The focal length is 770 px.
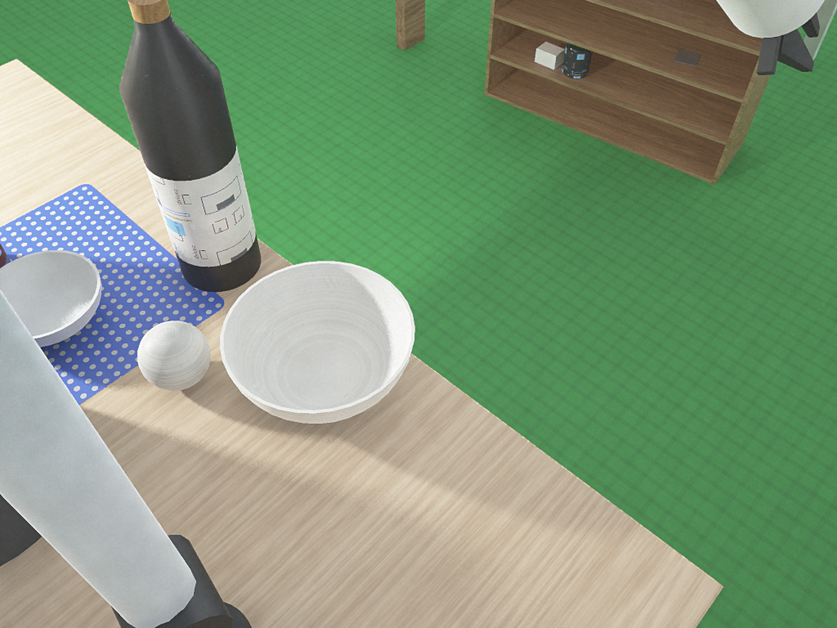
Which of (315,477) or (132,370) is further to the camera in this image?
(132,370)

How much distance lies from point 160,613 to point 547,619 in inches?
12.18

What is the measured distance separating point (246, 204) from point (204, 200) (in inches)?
2.35

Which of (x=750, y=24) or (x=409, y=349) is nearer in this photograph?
(x=750, y=24)

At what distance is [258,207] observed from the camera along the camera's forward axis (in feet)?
7.045

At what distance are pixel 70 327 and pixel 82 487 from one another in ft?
1.537

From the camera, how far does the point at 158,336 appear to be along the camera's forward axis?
707 mm

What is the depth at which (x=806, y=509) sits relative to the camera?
1.566 m

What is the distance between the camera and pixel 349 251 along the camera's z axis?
80.19 inches

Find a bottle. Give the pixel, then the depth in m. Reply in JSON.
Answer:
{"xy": [189, 150], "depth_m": 0.688}

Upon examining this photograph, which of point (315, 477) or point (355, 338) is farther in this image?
point (355, 338)

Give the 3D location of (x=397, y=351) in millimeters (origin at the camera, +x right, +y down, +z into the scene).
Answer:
(-20, 36, 741)

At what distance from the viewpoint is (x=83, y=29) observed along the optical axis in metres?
2.748

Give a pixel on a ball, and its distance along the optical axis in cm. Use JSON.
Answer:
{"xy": [174, 356], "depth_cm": 70.2}

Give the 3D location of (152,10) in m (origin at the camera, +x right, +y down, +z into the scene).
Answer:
(-0.213, -0.243, 0.615)

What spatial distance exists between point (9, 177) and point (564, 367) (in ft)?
4.037

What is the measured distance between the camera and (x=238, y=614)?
578mm

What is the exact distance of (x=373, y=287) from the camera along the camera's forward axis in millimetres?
764

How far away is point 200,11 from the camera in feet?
9.295
